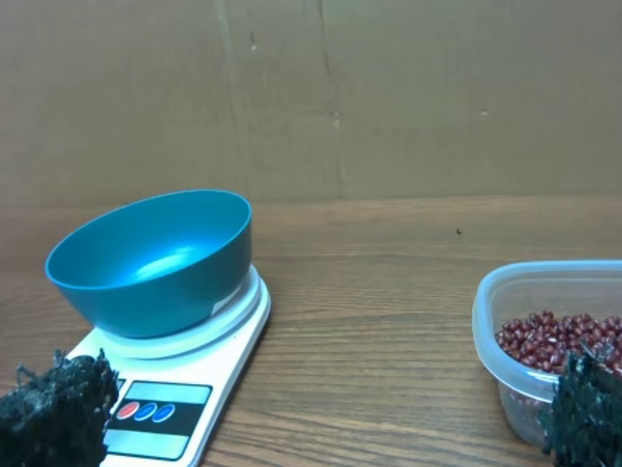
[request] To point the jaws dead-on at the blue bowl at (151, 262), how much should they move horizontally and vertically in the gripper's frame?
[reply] Left by 187 millimeters, then down by 158 millimeters
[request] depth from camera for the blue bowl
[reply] Approx. 446 millimeters
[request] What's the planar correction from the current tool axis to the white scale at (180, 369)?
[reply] Left by 122 millimeters, then down by 178 millimeters
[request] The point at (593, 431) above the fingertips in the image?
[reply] No
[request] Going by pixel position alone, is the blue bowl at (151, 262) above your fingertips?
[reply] Yes
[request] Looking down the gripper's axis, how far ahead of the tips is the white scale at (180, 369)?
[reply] Approx. 190 millimeters
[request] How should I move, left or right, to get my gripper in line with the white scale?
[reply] Left
